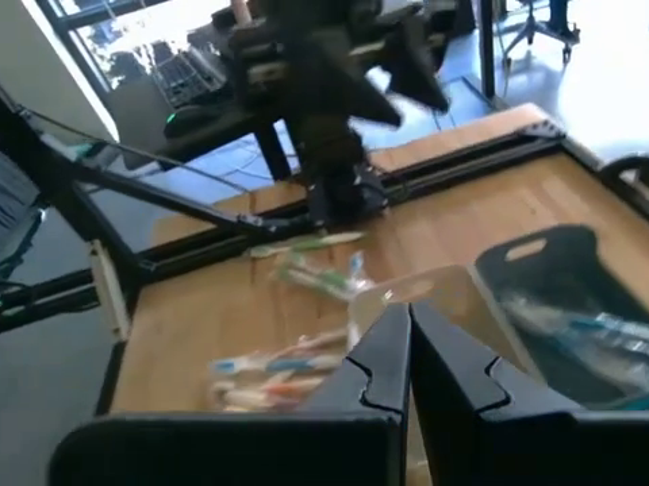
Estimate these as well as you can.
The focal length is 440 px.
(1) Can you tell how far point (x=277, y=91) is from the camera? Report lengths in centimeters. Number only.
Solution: 31.4
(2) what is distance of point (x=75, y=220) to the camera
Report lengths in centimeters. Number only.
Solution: 63.4
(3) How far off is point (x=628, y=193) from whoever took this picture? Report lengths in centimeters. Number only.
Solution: 55.8
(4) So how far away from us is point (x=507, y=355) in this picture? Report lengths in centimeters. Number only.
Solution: 39.5
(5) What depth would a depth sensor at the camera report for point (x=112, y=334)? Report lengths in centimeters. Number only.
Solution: 64.9
